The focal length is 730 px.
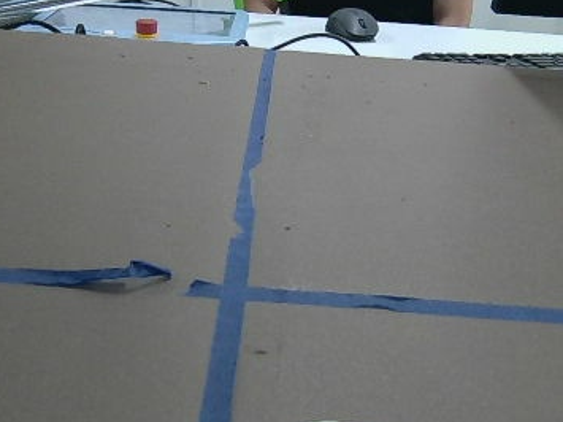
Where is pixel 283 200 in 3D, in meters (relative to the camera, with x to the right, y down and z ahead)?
(0.001, -0.005, 0.372)

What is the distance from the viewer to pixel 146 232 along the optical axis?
331 mm

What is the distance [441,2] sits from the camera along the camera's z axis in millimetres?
1537

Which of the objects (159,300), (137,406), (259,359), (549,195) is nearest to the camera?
(137,406)

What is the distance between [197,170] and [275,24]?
899 millimetres

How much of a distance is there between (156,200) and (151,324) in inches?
4.13

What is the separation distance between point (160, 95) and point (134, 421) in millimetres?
322

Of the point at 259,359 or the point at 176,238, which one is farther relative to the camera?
the point at 176,238

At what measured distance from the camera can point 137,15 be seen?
108.4 centimetres

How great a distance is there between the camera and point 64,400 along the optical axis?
22.8 centimetres

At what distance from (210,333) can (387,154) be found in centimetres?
21.2

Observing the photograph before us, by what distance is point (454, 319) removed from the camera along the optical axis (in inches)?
11.33

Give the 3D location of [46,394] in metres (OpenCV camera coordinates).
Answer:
(-0.074, 0.058, 0.231)

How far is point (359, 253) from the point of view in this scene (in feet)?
1.079

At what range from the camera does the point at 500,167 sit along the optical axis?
43.6cm

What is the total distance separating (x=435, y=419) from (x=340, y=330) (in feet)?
0.173

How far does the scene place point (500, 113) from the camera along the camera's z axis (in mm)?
533

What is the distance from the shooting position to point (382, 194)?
0.390 metres

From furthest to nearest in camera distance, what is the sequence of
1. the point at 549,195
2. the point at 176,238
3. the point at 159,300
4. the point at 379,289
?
the point at 549,195
the point at 176,238
the point at 379,289
the point at 159,300

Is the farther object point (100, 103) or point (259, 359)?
point (100, 103)

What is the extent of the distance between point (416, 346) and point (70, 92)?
328mm

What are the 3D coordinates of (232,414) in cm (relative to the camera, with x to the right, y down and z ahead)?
(-1.5, 6.4, 22.9)

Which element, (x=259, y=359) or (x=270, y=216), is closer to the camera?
(x=259, y=359)
